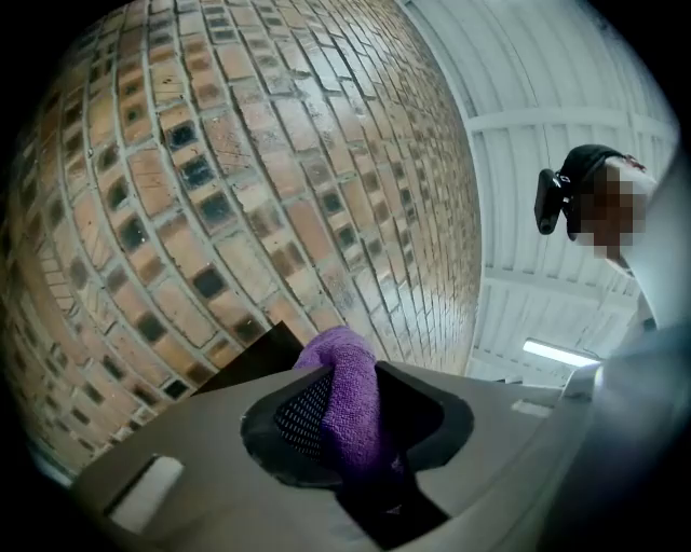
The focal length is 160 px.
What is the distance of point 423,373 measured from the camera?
0.075 metres

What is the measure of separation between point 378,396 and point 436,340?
86.3 cm

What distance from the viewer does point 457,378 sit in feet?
0.204

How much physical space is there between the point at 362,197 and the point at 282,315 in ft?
0.941

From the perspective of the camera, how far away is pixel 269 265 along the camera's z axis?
0.245 metres

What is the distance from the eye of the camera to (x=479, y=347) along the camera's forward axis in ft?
7.590

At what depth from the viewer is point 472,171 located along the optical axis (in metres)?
0.825

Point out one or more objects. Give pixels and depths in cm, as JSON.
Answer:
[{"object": "cloth", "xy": [347, 400], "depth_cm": 8.2}]

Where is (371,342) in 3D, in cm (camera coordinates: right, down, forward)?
(6.1, 18.3, 43.4)

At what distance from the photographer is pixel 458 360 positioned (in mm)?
1419

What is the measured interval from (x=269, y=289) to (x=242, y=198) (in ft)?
0.483

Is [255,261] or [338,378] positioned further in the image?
[255,261]

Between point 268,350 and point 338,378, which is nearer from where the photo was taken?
point 338,378

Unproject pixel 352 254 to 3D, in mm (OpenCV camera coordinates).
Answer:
(5, -47, 342)

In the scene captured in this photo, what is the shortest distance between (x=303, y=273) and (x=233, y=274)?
0.379 feet

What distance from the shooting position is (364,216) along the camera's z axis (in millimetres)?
343

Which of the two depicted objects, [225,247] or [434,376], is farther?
[225,247]

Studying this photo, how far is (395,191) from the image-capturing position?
1.280 ft
